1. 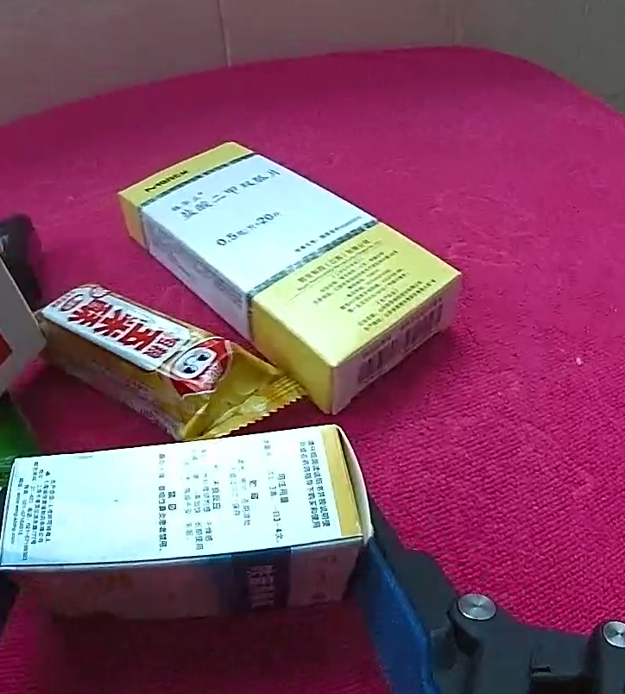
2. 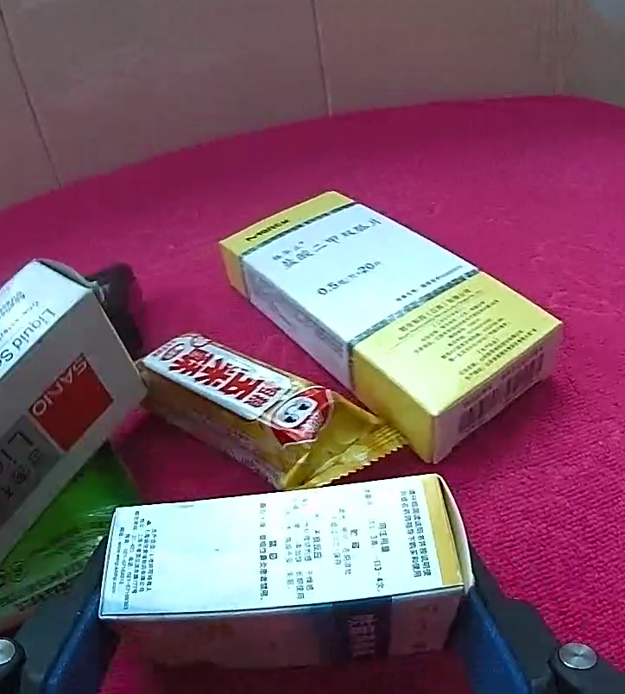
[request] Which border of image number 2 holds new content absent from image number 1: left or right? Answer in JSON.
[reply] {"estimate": "left"}
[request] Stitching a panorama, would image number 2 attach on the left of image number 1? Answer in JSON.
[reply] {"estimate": "yes"}
